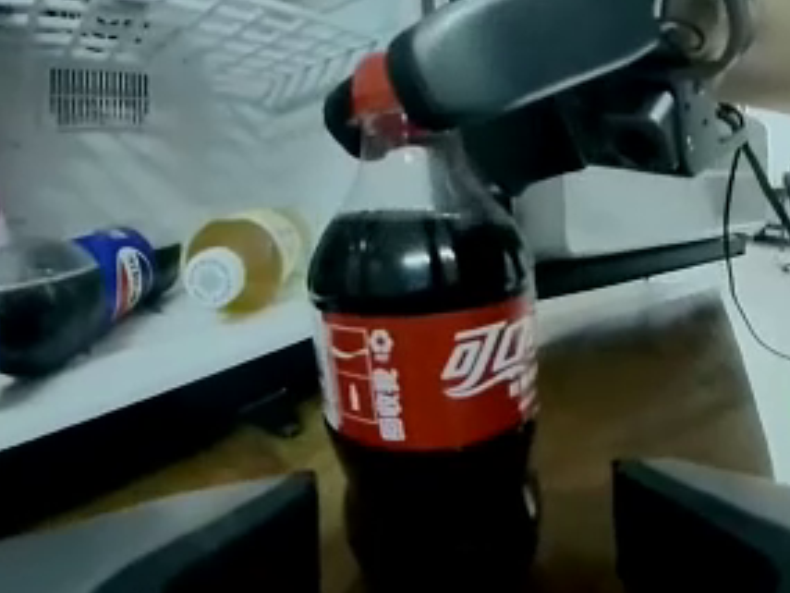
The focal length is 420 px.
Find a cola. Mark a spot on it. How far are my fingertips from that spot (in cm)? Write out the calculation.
Where the fingertips would meet: pixel (484, 456), depth: about 11.0 cm
Cola: pixel (422, 281), depth: about 8.3 cm
Ahead = object depth - fingertip depth = 8.3 - 11.0 = -2.7 cm
Right of the fingertips: about -1.5 cm
Down from the fingertips: about -5.0 cm
Distance = sqrt(ahead^2 + right^2 + down^2) = sqrt((-2.7)^2 + (-1.5)^2 + (-5.0)^2) = 5.9 cm
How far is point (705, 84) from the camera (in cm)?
14.5
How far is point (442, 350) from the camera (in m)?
0.084
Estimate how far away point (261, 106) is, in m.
0.418
